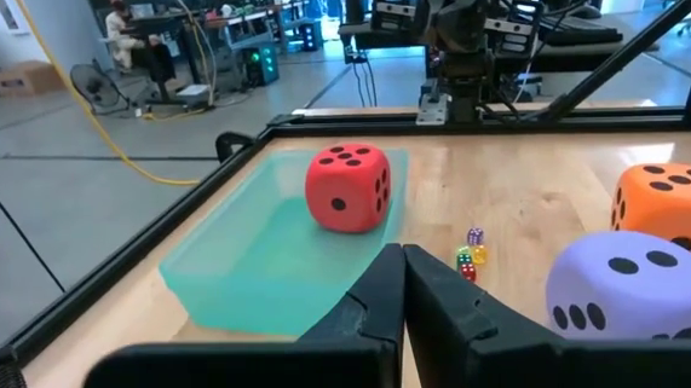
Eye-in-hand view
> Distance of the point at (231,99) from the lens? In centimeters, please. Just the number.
416.3
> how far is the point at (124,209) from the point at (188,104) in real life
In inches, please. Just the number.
76.7
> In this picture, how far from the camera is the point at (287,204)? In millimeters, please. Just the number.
520
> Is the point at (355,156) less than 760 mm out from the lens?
Yes.
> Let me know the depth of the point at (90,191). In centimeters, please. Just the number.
257.0
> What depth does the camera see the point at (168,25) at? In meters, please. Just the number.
3.686
